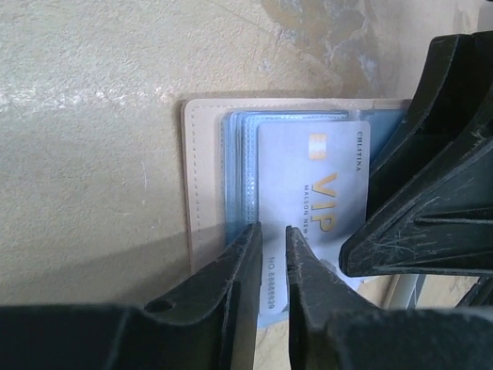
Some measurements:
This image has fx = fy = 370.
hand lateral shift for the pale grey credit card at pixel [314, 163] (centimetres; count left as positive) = -2
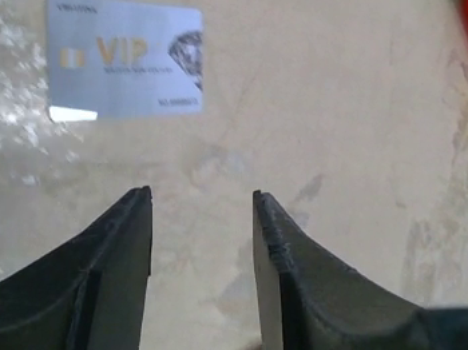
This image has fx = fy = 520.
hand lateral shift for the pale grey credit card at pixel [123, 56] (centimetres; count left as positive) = 4
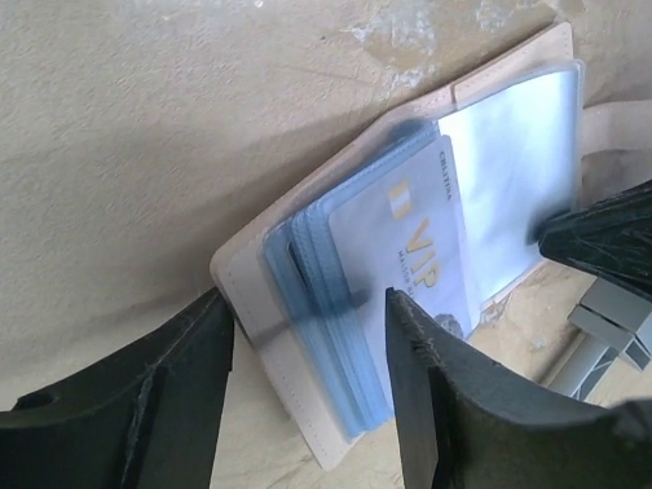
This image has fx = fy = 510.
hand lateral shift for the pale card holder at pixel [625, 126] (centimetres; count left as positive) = -13
